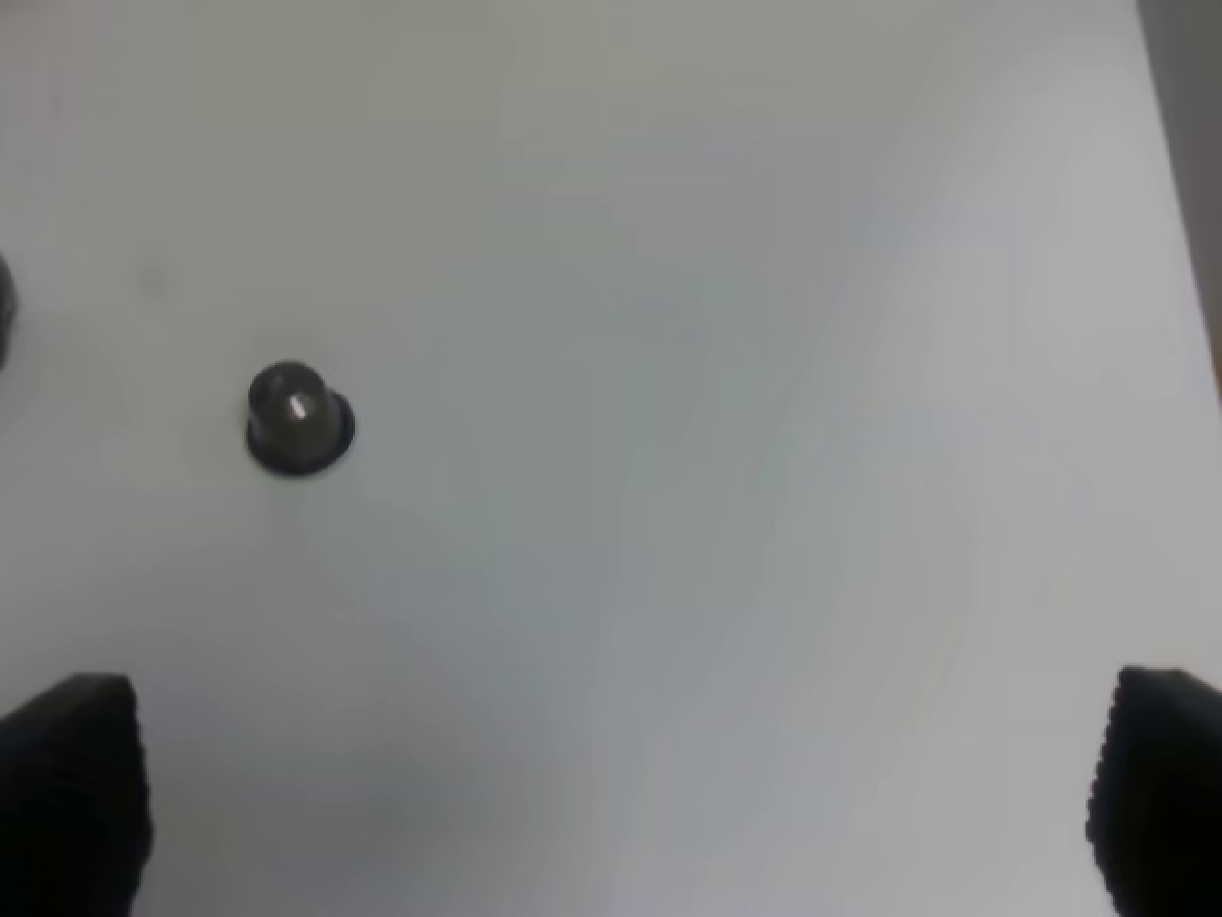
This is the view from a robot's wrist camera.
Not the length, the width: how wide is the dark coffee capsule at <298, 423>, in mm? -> 38 mm
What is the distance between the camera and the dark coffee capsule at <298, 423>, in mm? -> 374 mm
